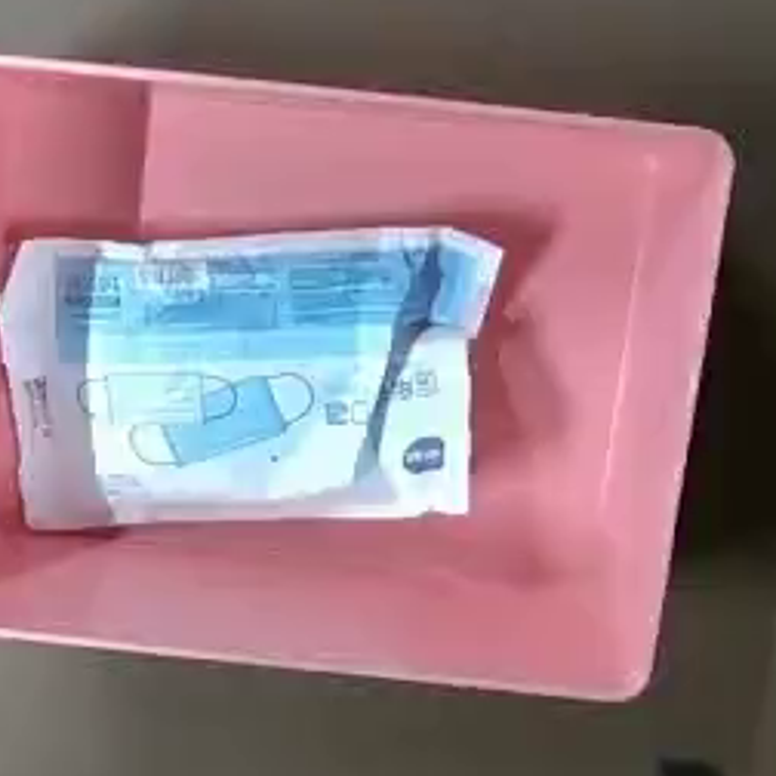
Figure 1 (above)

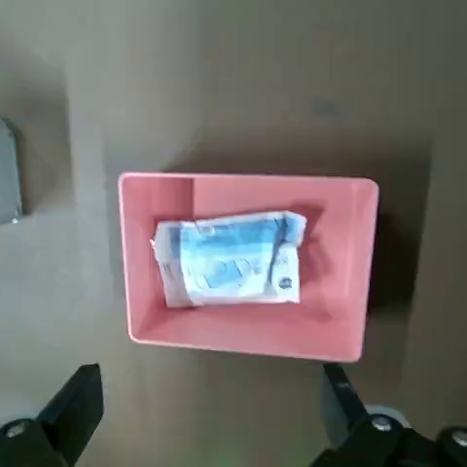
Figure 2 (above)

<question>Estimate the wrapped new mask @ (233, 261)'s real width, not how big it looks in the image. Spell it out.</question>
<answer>Fourteen centimetres.</answer>
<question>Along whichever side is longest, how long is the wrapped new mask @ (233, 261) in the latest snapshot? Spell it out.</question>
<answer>Twenty-two centimetres.</answer>
